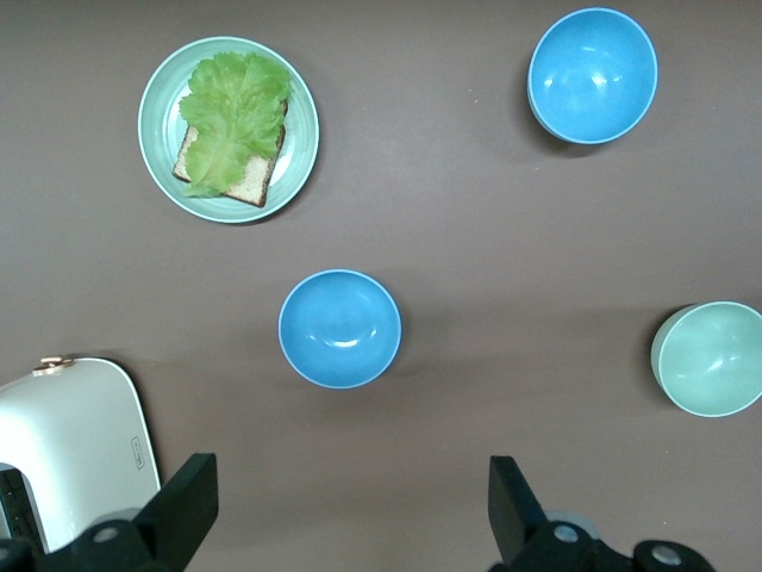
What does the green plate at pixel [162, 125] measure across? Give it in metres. 0.200 metres
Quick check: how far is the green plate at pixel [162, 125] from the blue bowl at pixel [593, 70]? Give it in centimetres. 48.9 centimetres
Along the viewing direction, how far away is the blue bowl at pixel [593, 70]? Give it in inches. 20.2 inches
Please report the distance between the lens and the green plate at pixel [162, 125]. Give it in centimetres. 51.9 centimetres
